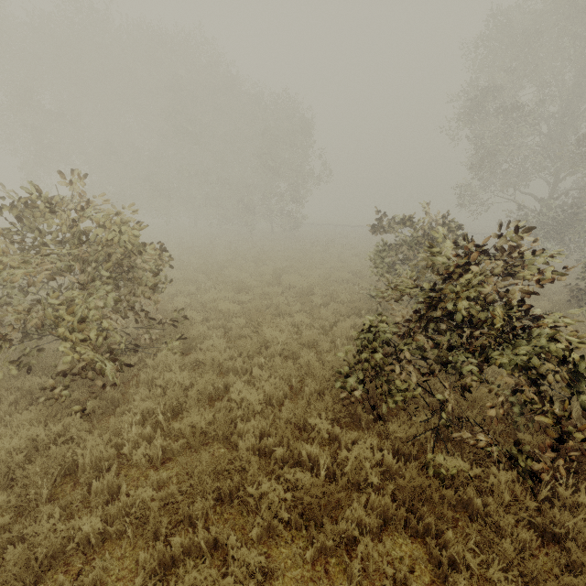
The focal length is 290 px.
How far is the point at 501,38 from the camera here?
19.4 m

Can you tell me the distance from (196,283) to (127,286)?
6066 millimetres

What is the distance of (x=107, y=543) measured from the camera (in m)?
3.30

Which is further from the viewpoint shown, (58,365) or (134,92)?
(134,92)

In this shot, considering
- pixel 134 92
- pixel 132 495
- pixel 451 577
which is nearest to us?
pixel 451 577

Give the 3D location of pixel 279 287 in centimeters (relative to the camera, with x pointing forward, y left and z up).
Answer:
(1121, 51, 19)

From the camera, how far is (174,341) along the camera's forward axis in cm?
676

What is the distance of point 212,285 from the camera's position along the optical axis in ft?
38.4

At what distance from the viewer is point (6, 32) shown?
20594 mm

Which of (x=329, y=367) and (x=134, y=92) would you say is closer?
(x=329, y=367)

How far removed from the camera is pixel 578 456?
391 centimetres

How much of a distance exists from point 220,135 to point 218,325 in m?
23.2

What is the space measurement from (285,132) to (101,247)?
23.9 m

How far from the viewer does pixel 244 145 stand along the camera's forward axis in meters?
25.9

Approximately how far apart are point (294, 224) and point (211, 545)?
2558 centimetres

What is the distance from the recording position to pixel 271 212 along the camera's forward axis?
93.1 ft

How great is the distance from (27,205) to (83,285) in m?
1.70

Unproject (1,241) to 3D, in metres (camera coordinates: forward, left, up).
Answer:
(4.62, 4.60, 0.82)

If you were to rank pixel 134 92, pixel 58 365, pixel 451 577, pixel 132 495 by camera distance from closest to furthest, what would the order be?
1. pixel 451 577
2. pixel 132 495
3. pixel 58 365
4. pixel 134 92

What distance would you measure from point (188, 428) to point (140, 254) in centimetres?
355

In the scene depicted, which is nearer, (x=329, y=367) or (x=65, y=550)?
(x=65, y=550)

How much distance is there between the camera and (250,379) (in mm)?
6145

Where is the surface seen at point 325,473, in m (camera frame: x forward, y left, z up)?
(4.18, -0.46, -2.58)
